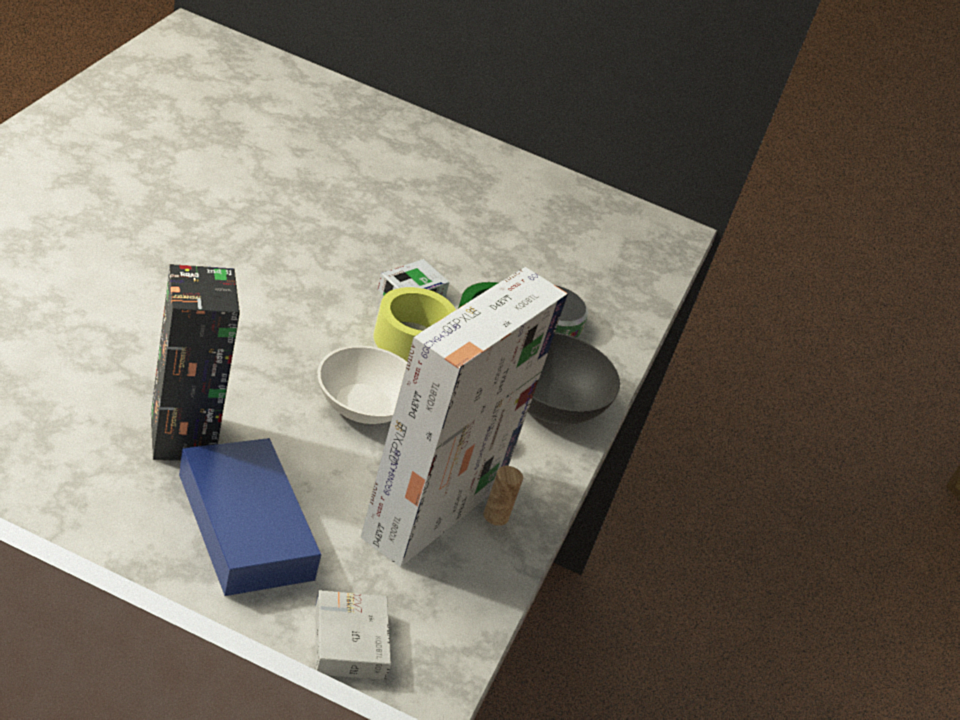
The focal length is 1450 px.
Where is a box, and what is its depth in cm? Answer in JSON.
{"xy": [460, 412], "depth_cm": 143.1}
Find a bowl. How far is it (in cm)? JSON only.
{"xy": [362, 382], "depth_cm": 174.6}
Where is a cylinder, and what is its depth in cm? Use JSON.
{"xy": [503, 495], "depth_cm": 159.2}
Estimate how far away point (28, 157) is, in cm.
194.6
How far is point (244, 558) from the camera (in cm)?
144.3
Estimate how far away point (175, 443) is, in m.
1.563
